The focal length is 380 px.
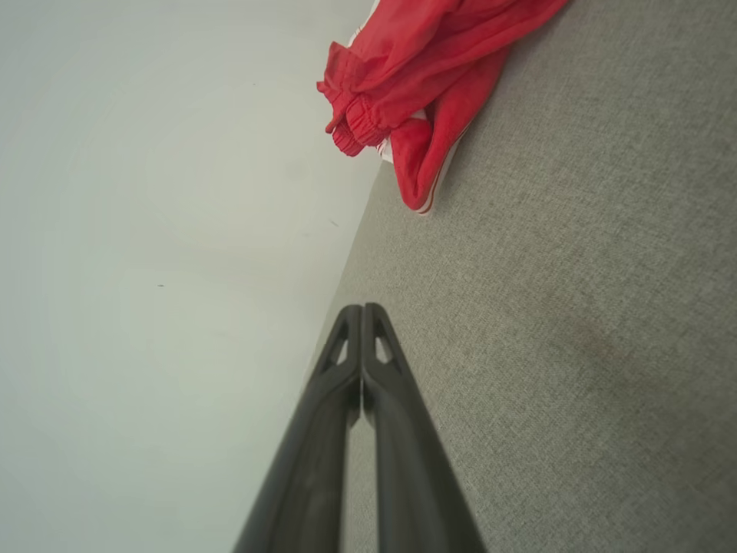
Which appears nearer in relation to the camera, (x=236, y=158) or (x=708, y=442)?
(x=708, y=442)

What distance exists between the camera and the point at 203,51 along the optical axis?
443mm

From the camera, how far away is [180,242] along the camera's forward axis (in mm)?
561

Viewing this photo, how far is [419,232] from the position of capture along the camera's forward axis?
25.6 cm

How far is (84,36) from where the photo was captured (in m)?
0.41

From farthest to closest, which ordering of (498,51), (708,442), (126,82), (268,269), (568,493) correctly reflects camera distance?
(268,269), (126,82), (498,51), (568,493), (708,442)

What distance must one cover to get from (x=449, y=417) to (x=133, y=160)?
20.15 inches

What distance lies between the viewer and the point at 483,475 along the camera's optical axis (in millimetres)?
161

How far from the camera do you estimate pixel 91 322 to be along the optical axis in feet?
1.86

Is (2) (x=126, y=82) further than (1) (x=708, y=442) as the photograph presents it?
Yes

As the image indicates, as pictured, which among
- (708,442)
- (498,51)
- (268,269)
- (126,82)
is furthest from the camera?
(268,269)

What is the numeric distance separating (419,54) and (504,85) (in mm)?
48

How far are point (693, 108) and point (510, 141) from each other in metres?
0.08

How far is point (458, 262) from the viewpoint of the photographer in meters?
0.20

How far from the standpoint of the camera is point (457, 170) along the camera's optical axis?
0.739 feet

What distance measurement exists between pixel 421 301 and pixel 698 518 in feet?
0.52

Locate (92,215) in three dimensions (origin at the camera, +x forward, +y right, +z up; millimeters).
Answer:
(518, -379, 84)

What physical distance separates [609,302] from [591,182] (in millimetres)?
46

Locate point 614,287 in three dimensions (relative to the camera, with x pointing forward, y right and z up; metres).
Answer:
(0.124, 0.082, -0.004)

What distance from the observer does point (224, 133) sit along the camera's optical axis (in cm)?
49.5

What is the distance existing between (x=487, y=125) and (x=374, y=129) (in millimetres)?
64

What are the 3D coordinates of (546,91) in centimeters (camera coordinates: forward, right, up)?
(16.7, 8.0, 8.4)
